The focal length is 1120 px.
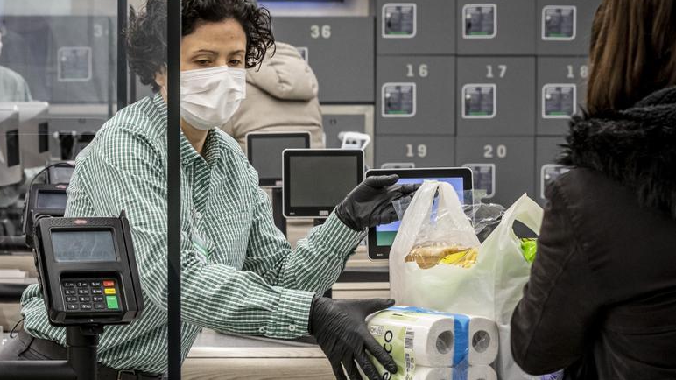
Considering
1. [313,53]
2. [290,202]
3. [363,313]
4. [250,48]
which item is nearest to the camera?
[363,313]

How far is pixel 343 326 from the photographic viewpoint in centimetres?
186

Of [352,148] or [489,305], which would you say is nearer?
[489,305]

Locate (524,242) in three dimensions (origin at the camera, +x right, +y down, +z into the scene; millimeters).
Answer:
(330, 94, 1990)

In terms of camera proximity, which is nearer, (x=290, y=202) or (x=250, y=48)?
(x=250, y=48)

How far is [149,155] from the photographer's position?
1925 millimetres

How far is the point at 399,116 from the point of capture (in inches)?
307

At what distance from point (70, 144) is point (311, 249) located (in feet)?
5.01

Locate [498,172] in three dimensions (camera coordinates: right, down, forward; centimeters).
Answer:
(112, -12, 788)

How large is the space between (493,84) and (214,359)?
503 cm

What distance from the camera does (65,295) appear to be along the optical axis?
1672 mm

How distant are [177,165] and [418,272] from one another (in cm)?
49

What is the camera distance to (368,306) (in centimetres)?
194

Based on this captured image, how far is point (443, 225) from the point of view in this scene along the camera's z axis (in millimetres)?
2060

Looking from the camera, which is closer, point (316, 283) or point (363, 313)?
point (363, 313)

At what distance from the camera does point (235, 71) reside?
84.6 inches

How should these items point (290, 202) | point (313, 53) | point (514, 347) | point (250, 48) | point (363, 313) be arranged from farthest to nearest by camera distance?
point (313, 53) > point (290, 202) > point (250, 48) > point (363, 313) > point (514, 347)

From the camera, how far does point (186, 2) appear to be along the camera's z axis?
2083 millimetres

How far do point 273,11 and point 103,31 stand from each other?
11.7ft

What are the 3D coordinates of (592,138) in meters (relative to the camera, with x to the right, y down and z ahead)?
(0.33, -0.07, 1.49)

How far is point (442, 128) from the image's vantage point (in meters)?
7.85

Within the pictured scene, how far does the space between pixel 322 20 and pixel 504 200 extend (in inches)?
71.0

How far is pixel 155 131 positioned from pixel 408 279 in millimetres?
522
